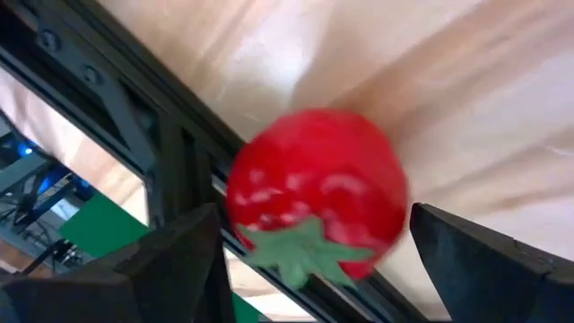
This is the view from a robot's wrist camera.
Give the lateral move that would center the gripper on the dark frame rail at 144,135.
left by 76 millimetres
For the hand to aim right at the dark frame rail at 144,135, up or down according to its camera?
up
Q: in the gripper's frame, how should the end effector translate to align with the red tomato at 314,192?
left by 3 millimetres and up by 17 millimetres
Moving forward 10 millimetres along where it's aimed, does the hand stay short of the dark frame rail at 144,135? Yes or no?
yes
